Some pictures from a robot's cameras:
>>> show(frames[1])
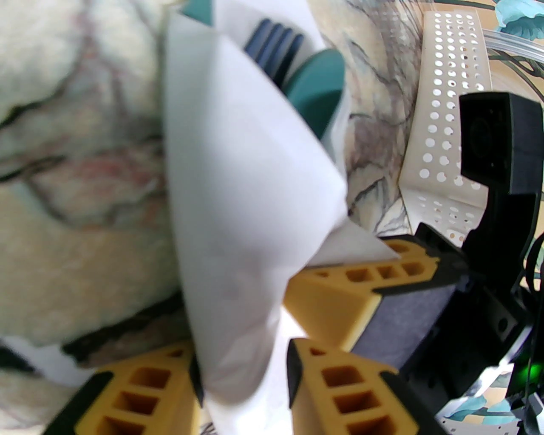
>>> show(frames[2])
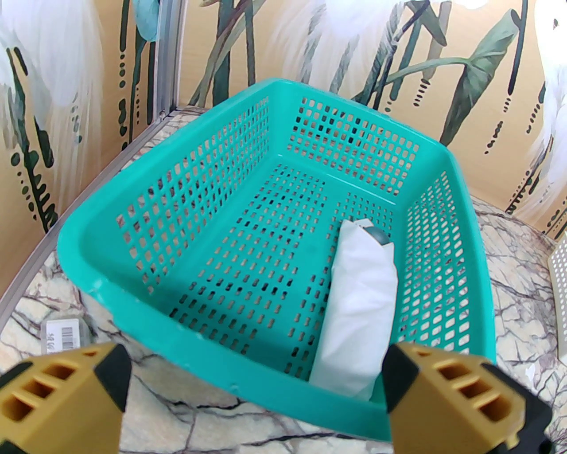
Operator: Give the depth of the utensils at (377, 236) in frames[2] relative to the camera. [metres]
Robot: 0.297m.
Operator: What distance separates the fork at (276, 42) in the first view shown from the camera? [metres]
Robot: 0.074m.
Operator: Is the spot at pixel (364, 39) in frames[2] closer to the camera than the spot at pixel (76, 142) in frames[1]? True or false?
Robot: False.
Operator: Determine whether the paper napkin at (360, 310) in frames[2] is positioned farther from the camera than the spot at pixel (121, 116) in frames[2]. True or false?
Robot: False.
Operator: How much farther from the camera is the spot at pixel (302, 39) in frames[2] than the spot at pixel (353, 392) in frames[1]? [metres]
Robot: 0.347m.
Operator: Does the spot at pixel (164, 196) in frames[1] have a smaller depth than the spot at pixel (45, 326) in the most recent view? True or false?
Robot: True.
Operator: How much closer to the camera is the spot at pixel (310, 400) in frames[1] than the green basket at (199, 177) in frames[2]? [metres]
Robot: 0.179m.
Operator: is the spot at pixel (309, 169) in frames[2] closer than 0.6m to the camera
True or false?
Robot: True.
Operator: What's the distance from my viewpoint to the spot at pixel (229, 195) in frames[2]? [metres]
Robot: 0.308m.
